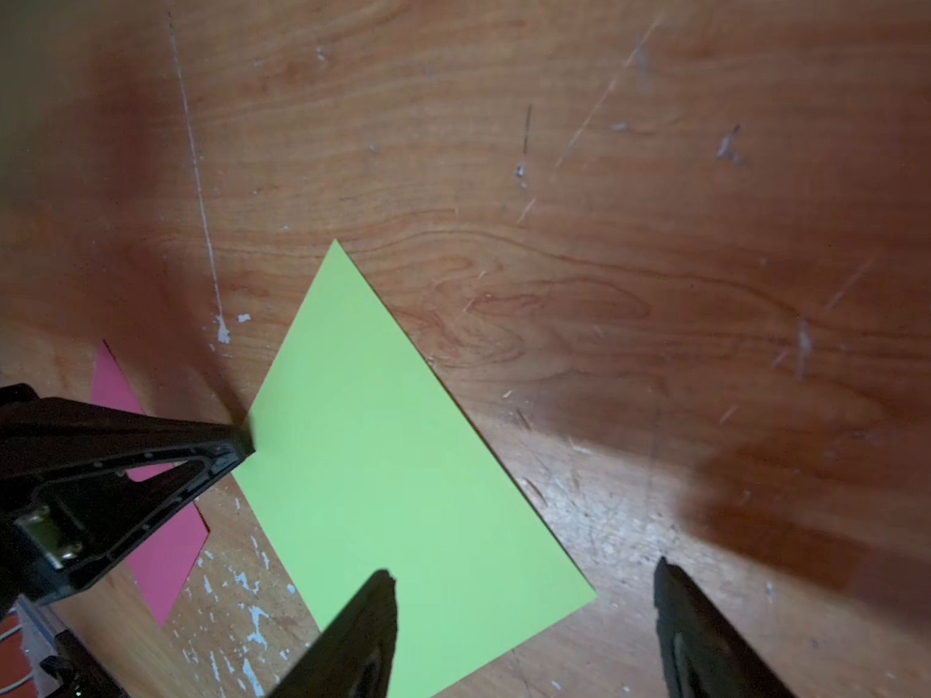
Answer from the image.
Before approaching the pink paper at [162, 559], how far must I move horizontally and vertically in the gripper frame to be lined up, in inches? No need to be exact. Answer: 10 inches to the left / 6 inches down
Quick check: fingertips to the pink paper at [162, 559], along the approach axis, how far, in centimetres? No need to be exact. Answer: 13 centimetres
